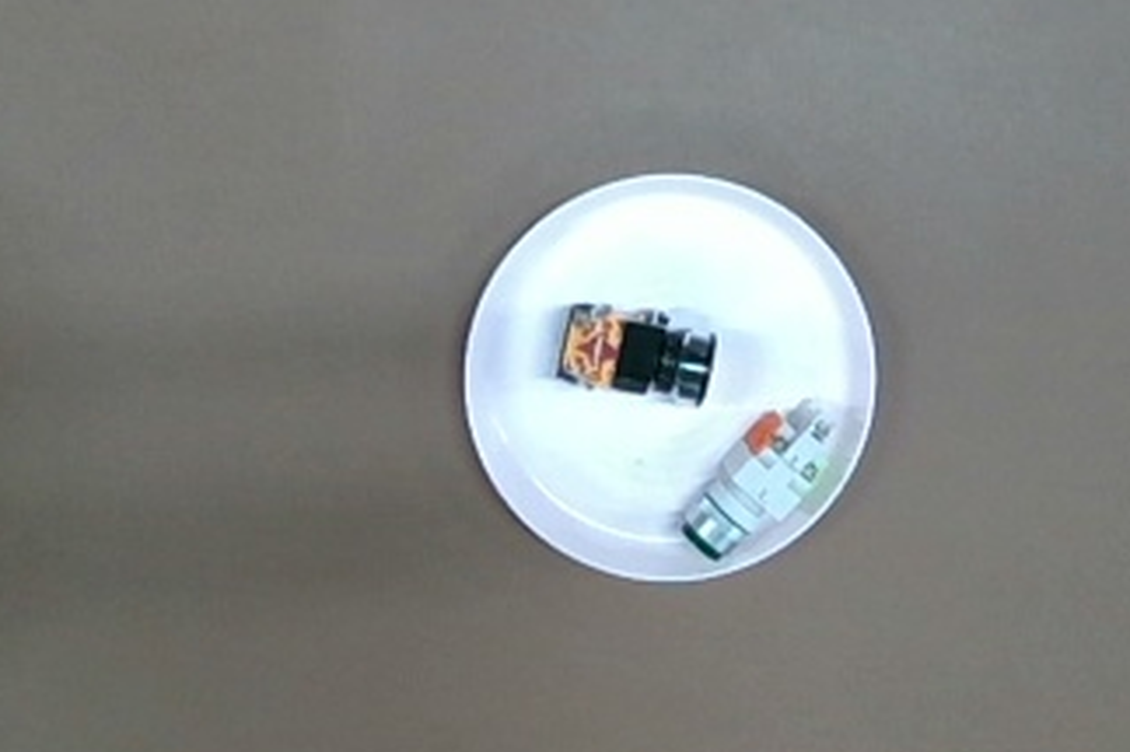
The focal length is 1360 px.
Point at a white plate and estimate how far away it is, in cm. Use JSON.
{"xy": [596, 466], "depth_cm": 62.5}
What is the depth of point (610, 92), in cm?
61.2
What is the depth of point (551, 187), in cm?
61.6
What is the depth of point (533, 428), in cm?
62.2
